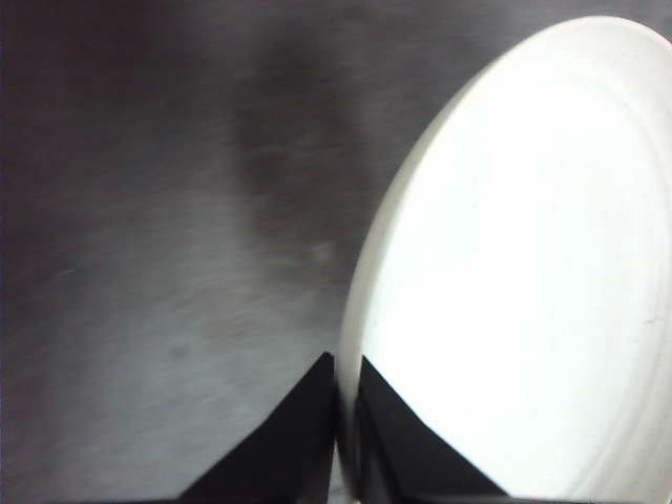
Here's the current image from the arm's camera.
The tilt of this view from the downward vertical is 26°.
